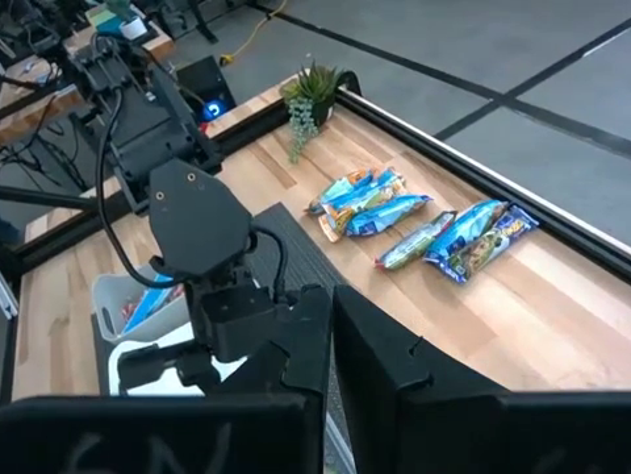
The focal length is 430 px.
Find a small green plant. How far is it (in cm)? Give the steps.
Position in the image: (309, 91)
Edges: (289, 158), (316, 65)
Size in pixels = √((316 − 289)² + (158 − 65)²) = 97 px
Actual size ≈ 18.1 cm
Depth = focal length × actual size ÷ size in pixels = 430 × 18.1 ÷ 97 = 80.2 cm
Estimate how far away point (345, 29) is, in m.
3.337
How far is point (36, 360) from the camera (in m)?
0.655
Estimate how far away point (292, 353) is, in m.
0.070
